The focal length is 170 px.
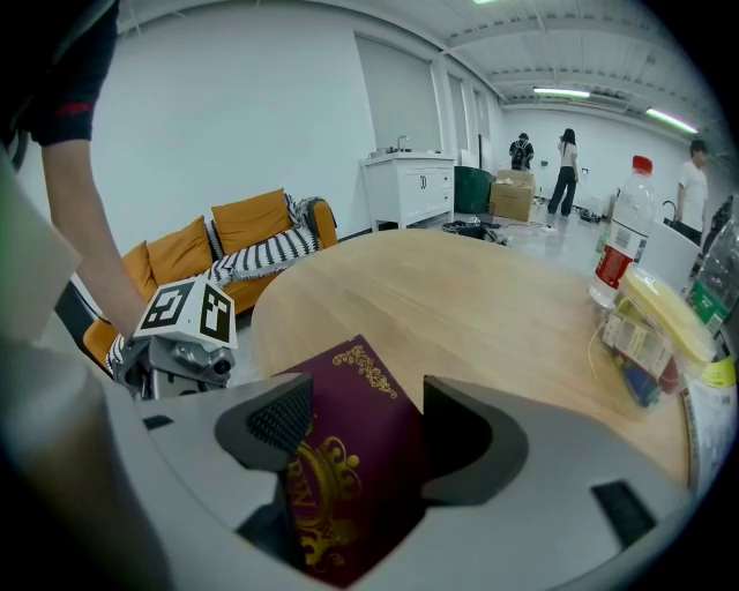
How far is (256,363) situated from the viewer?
7.30 inches

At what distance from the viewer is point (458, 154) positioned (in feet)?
8.103

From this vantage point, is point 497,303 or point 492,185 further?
point 492,185

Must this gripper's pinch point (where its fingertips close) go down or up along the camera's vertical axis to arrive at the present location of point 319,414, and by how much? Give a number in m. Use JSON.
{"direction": "down", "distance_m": 0.021}

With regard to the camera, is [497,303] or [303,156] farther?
[303,156]

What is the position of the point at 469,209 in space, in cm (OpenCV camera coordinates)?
(143.3, -116.9, 214.3)

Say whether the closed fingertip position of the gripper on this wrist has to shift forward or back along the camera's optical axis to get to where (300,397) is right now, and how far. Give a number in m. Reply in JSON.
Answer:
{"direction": "back", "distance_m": 0.031}

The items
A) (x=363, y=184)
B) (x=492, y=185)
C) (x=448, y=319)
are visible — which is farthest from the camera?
(x=492, y=185)

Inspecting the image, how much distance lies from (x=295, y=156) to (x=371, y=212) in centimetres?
92.7

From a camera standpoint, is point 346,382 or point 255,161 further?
point 255,161

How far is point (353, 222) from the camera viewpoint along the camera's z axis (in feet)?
5.756

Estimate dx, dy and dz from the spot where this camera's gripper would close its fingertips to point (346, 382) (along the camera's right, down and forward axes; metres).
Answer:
(-0.007, 0.004, -0.006)

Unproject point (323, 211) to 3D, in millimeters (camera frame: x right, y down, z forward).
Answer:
(-245, -434, 884)

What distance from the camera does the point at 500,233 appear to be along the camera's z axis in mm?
1523

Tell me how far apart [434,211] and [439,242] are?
1650 millimetres

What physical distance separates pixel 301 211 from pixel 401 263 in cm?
88.4

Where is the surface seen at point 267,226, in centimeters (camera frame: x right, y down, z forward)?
(-69.0, -43.9, 104.4)

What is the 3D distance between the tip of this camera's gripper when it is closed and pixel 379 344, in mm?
83

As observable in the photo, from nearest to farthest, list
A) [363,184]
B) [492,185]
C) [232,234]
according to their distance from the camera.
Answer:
[232,234], [363,184], [492,185]

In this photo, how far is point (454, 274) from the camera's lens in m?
0.275

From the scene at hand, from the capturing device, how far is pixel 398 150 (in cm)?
169.5

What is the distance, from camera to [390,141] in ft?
5.633

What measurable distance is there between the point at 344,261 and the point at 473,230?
1.408m

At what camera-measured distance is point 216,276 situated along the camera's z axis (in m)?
0.704

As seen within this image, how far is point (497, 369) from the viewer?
0.135m

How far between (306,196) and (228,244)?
2.561ft

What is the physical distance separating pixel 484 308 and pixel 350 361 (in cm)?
18.9
